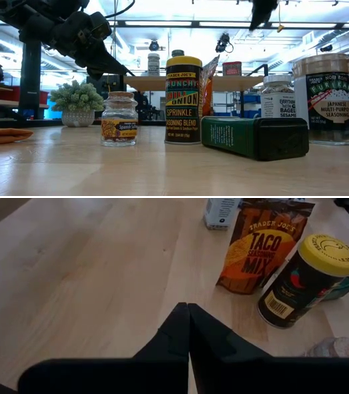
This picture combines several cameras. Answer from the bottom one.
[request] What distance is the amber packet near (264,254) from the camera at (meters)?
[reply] 0.249 m
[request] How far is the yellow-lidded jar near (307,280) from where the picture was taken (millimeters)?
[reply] 207 mm
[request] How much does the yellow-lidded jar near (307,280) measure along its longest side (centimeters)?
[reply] 11.3 cm
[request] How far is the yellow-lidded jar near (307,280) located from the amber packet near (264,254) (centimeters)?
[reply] 5.7 cm
